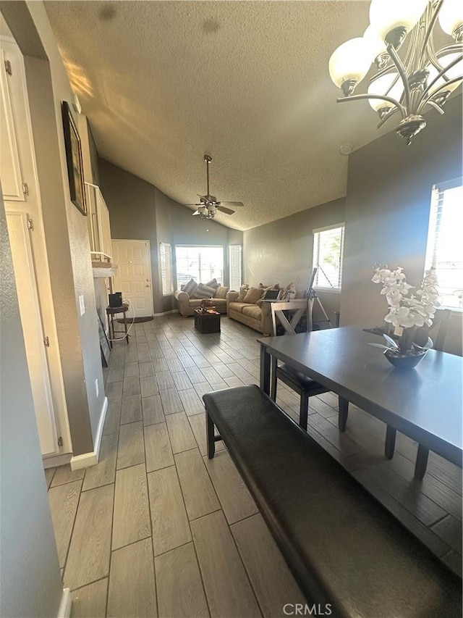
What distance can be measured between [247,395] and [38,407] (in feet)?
4.31

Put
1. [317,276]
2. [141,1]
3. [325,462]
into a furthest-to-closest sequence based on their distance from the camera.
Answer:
[317,276] > [141,1] > [325,462]

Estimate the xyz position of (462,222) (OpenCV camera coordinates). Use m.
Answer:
(2.22, -0.83, 2.39)

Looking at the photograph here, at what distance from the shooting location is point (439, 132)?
8.17 ft

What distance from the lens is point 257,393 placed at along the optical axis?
5.47 feet

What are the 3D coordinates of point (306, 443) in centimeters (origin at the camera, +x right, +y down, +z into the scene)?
(36, 64, 119)

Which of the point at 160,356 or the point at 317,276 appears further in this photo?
the point at 317,276

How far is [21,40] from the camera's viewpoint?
4.12 feet

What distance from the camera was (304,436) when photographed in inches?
49.2

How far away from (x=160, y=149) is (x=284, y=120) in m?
2.45

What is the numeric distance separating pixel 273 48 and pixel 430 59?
1464mm

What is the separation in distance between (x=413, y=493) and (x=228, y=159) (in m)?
4.59

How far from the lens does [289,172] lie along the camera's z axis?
4172 mm

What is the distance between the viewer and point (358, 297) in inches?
139

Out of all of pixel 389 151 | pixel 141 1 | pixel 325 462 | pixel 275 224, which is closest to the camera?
pixel 325 462

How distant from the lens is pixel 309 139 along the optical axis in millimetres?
3305

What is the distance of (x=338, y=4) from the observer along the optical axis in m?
1.83

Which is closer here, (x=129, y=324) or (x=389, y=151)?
(x=389, y=151)

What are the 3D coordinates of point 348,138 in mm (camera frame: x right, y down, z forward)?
(1495, -2185, 3193)

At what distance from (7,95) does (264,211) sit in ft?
17.2

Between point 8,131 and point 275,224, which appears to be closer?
point 8,131

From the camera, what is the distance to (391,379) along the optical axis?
1238 millimetres

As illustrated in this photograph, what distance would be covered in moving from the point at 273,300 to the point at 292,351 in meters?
3.93
